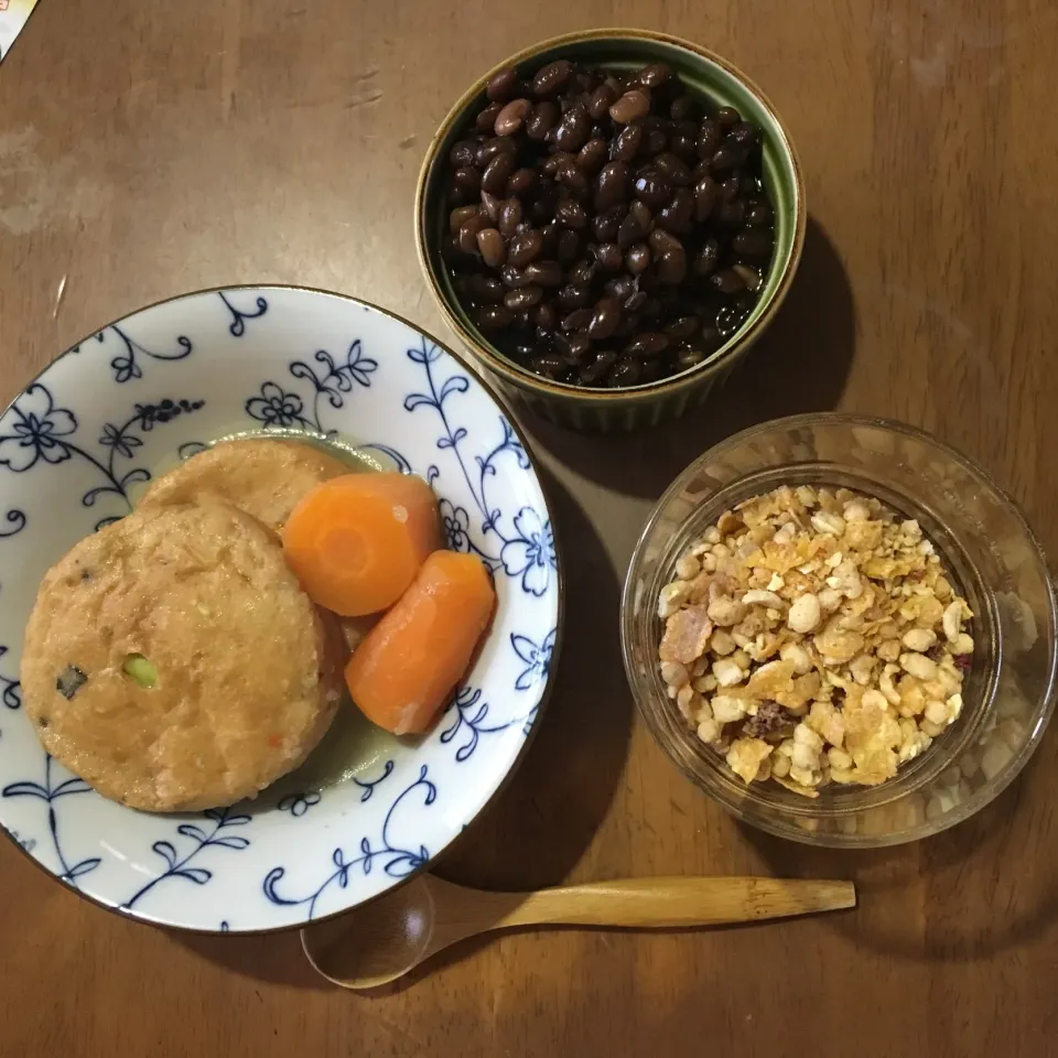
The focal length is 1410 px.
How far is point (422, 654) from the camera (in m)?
0.36
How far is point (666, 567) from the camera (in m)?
0.38
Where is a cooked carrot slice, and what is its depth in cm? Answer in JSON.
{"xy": [422, 644], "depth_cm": 36.5}
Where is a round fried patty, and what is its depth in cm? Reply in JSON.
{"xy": [189, 652], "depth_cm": 36.5}
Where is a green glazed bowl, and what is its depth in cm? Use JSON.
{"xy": [776, 184], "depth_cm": 36.4}
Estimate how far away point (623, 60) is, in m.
0.37
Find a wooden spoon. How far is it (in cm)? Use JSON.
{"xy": [579, 905], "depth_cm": 37.7}
